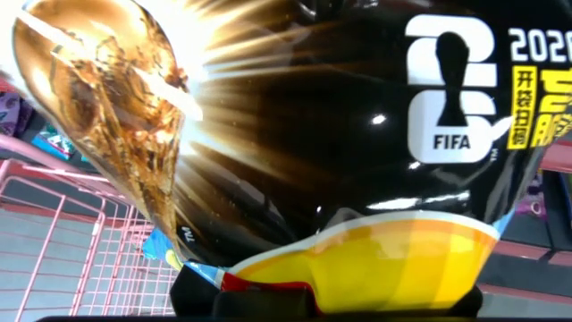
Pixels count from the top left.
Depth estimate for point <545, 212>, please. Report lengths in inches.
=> About 29.0 inches
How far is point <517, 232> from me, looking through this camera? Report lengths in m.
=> About 0.721 metres
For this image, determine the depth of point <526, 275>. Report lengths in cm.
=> About 93.9 centimetres
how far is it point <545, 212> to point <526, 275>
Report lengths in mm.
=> About 330 millimetres
